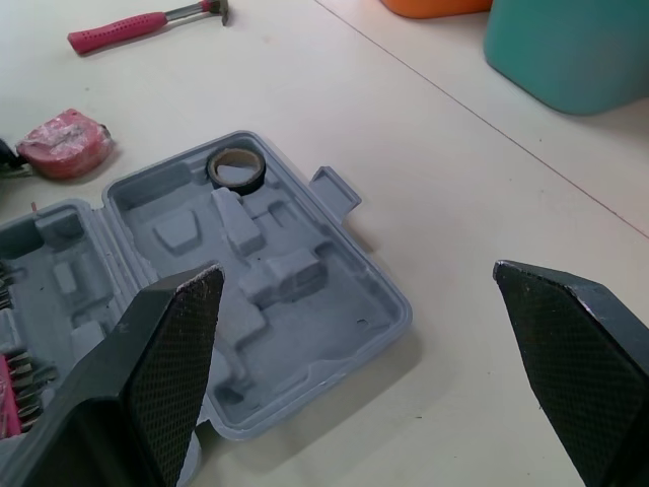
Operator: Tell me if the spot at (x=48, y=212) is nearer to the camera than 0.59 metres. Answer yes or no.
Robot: Yes.
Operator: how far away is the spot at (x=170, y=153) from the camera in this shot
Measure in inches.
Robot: 12.6 inches.
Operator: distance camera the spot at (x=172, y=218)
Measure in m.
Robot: 0.274 metres.
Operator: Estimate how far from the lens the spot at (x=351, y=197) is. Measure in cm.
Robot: 25.4 centimetres.
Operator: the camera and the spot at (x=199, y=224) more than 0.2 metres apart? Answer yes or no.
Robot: Yes.
